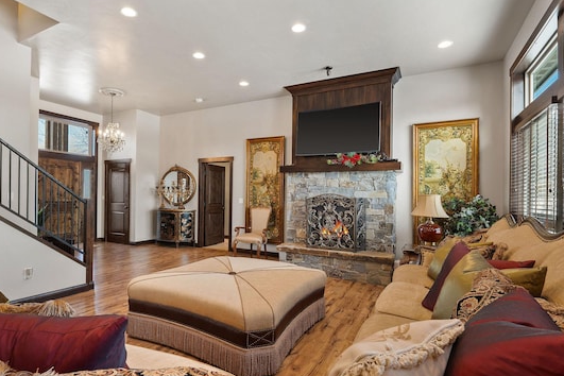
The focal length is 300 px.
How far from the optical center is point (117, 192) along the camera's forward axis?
7.23m

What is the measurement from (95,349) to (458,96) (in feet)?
17.8

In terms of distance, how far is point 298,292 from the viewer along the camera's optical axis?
8.04 feet

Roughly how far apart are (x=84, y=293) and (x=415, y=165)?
4.96m

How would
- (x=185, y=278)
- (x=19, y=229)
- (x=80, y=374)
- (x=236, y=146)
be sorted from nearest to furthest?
1. (x=80, y=374)
2. (x=185, y=278)
3. (x=19, y=229)
4. (x=236, y=146)

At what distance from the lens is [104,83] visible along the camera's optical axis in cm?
532

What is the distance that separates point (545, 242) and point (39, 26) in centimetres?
546

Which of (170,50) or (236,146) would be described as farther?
(236,146)

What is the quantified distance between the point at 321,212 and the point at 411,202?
55.5 inches

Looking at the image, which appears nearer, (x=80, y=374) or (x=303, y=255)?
(x=80, y=374)

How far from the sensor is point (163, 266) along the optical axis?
494cm

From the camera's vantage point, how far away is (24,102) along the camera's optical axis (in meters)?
3.94

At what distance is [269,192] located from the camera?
20.2ft

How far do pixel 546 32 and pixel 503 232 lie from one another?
1.88 metres

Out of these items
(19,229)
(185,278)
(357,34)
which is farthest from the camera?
(357,34)

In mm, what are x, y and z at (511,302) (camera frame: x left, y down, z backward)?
(-776, 392, -1084)

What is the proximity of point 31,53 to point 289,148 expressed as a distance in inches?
168

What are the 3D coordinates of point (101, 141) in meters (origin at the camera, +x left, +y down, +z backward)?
(3.78, -0.96, -6.10)

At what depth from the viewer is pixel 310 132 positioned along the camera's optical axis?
5.36 metres

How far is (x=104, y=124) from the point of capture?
24.1 ft

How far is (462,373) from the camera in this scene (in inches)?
28.5

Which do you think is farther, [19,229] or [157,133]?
[157,133]

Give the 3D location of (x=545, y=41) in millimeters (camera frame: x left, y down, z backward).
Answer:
(-2510, -1393, -3185)
